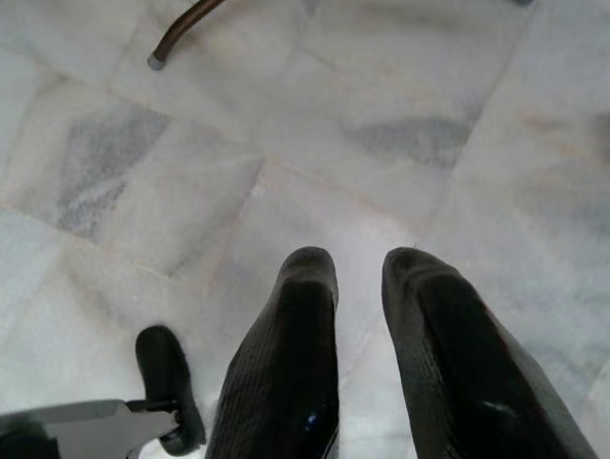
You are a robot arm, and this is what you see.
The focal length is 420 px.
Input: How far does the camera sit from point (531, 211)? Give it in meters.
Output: 0.650 meters.
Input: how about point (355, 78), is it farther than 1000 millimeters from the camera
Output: No.
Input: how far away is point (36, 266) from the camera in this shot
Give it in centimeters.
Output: 68.1 centimeters.
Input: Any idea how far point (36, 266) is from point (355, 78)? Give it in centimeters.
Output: 61.9 centimeters.
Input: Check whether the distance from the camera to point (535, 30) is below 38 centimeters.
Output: No.
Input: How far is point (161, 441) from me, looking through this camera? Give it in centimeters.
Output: 57.4 centimeters.
